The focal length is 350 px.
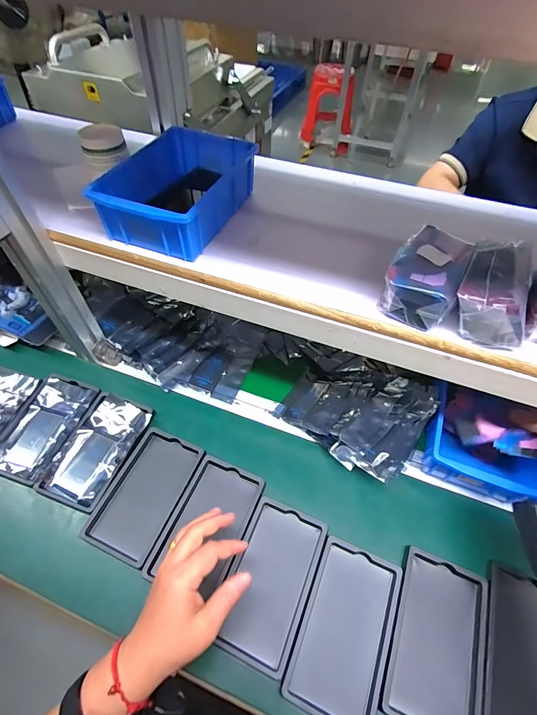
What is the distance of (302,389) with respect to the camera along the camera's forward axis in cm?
57.0

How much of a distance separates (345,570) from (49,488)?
39.4cm

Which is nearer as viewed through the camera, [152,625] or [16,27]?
[152,625]

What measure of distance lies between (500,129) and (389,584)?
0.91m

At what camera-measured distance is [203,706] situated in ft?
1.31

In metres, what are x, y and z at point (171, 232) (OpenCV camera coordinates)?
(-0.104, -0.135, 0.381)

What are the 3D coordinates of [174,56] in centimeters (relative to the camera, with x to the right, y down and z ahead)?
(-14.6, -46.6, 54.6)

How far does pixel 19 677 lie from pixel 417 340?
126.9 cm

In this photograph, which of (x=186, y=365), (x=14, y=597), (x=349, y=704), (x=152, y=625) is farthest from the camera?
(x=14, y=597)

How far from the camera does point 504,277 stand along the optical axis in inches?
12.42

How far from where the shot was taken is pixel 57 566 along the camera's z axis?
42.3 cm

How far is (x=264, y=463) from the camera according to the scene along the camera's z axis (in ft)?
1.66

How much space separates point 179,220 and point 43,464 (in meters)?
0.38

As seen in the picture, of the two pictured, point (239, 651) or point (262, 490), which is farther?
point (262, 490)

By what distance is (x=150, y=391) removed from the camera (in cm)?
57.0

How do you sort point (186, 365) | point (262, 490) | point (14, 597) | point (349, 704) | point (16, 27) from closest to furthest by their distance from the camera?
point (349, 704), point (262, 490), point (186, 365), point (14, 597), point (16, 27)

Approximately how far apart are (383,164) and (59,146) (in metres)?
2.38

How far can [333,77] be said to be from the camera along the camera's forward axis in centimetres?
229.6

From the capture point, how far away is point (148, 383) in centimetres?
57.7

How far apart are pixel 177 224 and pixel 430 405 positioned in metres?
0.41

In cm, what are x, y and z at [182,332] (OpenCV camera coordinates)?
(-15.1, -4.4, 61.7)

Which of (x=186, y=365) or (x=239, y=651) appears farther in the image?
(x=186, y=365)

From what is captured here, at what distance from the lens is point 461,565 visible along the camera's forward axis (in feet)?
1.45
